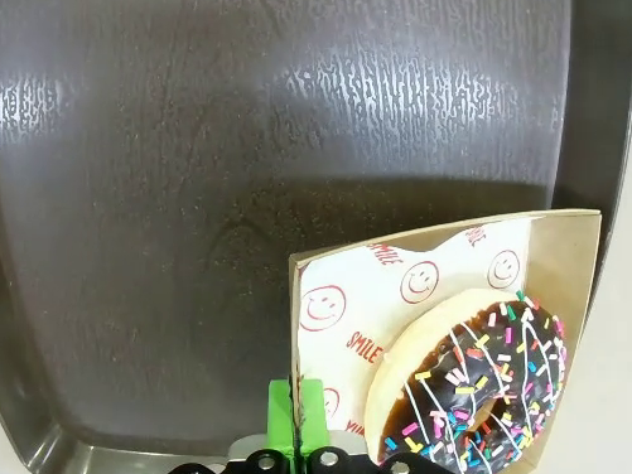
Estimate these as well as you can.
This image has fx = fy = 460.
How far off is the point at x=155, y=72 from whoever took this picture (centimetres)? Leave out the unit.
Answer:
15.4
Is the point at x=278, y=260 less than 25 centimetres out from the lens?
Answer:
yes
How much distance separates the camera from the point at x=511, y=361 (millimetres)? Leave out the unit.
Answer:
163
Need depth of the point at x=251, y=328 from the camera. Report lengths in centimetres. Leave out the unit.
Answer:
19.7
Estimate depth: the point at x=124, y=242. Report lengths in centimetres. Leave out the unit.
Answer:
17.9
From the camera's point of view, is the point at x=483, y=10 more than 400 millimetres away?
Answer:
no
